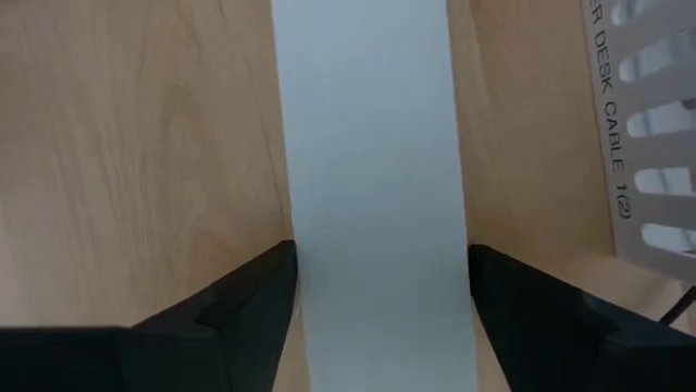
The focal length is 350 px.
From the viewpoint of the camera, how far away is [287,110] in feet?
0.353

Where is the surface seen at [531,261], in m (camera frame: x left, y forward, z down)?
(-0.057, 0.111, 0.020)

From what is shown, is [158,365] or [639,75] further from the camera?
[639,75]

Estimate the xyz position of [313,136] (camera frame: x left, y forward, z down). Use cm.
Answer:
(1.1, 10.6, -1.8)

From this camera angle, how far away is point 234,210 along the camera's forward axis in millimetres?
118

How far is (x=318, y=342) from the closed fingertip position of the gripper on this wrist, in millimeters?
34

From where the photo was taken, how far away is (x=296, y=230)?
108 millimetres

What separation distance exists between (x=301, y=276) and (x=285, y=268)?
19mm

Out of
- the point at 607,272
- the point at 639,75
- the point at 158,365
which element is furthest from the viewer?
the point at 607,272

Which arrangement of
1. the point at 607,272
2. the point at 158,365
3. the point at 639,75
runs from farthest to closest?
the point at 607,272
the point at 639,75
the point at 158,365

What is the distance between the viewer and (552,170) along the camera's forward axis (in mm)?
109

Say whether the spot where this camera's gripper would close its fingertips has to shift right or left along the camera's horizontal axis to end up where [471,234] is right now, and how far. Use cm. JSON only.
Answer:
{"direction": "right", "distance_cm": 2.8}

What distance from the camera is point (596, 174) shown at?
0.108 metres

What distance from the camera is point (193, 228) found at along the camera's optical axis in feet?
0.394

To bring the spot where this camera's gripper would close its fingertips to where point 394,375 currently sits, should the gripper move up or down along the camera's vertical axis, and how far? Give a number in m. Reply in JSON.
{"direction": "down", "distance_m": 0.037}

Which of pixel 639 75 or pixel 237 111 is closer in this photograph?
pixel 639 75

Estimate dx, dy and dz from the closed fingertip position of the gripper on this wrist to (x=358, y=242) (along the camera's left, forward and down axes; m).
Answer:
(0.008, -0.003, -0.005)

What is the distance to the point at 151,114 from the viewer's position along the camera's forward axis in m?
0.120

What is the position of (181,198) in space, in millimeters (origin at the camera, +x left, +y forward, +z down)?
(57, 120, 0)

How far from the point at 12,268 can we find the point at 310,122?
4.91 inches

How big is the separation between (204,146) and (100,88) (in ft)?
0.142

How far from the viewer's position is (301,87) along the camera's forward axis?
0.349 ft

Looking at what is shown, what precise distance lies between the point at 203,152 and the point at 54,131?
57 millimetres

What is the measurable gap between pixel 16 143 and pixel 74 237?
4.0 centimetres

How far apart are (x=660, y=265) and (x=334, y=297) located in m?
0.088

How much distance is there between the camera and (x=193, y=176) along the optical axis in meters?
0.119
